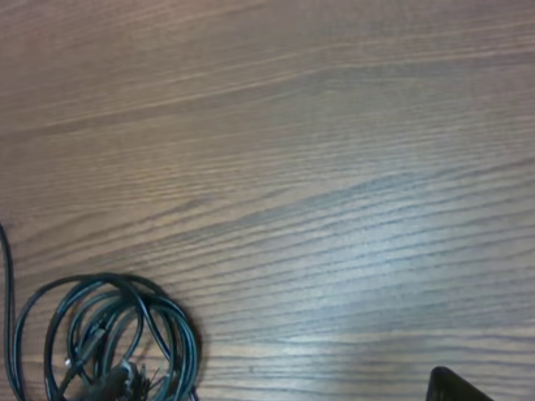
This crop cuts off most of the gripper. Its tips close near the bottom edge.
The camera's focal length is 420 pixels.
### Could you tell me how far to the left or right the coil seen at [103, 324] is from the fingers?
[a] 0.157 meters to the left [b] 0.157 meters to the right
[a]

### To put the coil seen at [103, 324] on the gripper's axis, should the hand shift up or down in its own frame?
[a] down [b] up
[a]

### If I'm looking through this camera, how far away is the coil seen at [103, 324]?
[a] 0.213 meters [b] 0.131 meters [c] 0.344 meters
[c]

